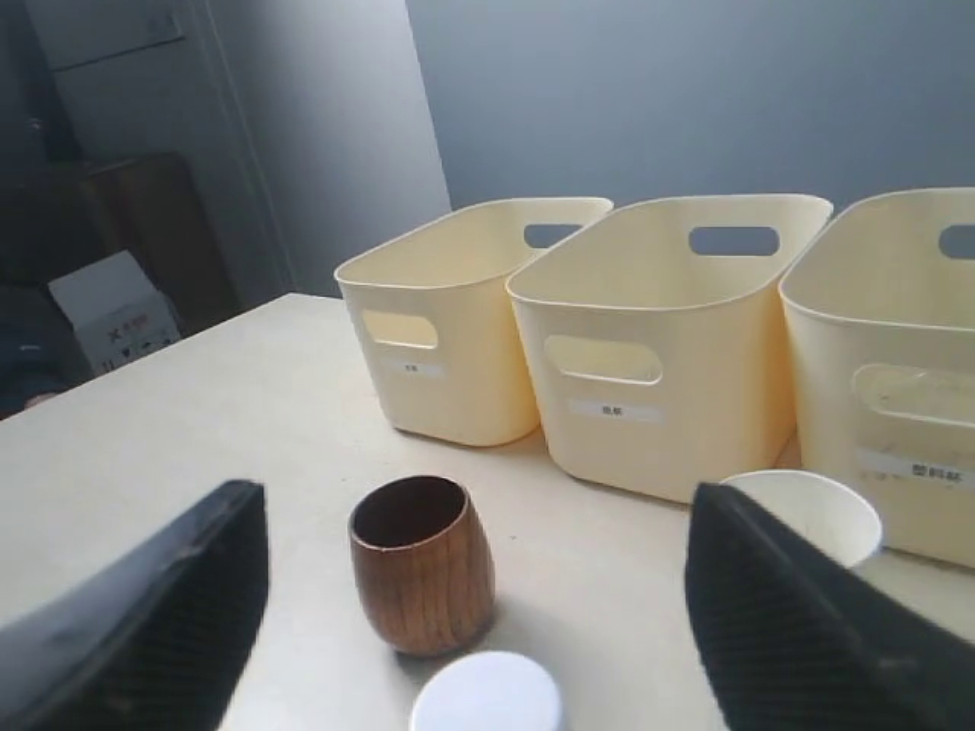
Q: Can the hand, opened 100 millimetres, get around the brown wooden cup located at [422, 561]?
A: yes
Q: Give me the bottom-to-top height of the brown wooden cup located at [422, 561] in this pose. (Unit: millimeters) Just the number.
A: 78
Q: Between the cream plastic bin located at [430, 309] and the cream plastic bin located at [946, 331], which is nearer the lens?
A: cream plastic bin located at [946, 331]
